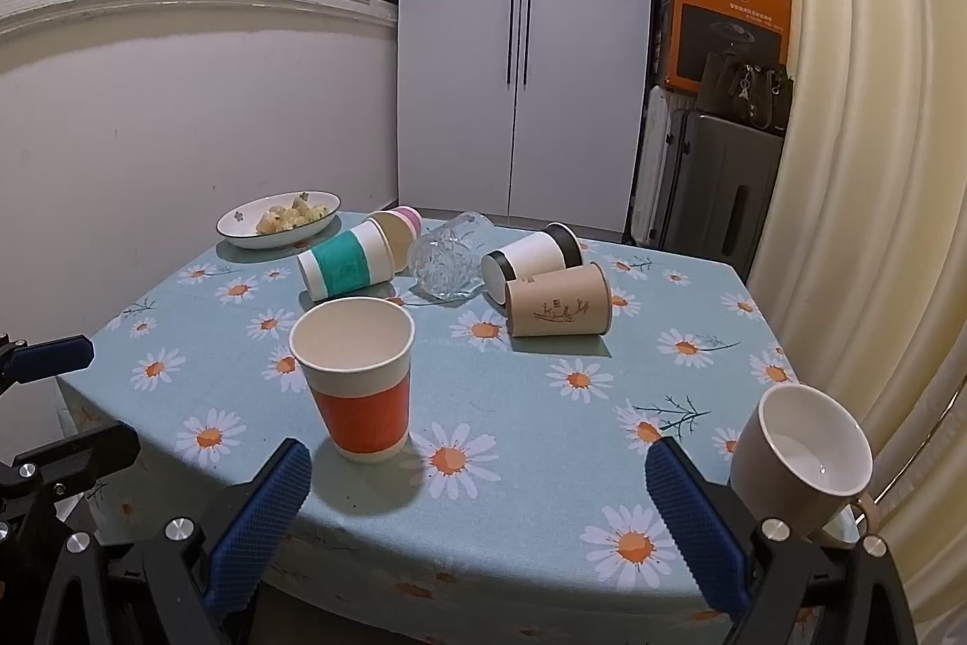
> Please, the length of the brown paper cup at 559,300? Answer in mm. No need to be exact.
90 millimeters
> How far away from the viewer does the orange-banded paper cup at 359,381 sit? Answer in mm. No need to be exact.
211 millimeters
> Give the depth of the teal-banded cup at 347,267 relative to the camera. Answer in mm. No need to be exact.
408 millimeters
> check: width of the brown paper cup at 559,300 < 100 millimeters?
yes
